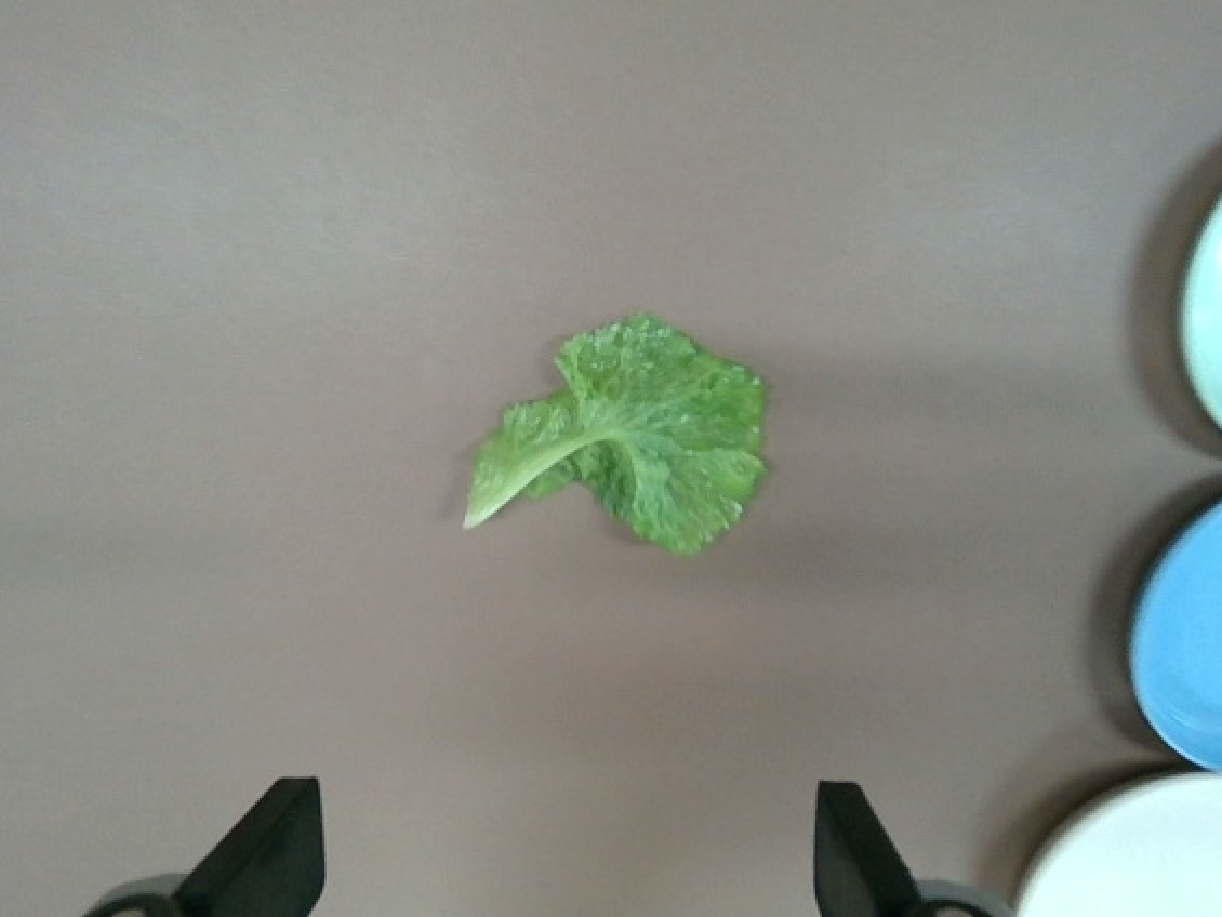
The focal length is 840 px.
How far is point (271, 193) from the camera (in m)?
0.421
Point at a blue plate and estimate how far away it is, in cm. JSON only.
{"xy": [1216, 649], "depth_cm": 51.7}
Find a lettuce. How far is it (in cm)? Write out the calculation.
Location: (654, 422)
Opposite edges: (502, 415), (759, 445)
Size in the image = sqrt((759 - 502)^2 + (445 - 415)^2) = 259 px
True size ≈ 14.3 cm
Depth = focal length * true size / size in the image = 840 * 14.3 / 259 = 46.4 cm
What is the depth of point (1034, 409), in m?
0.478
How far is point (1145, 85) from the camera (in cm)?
43.6
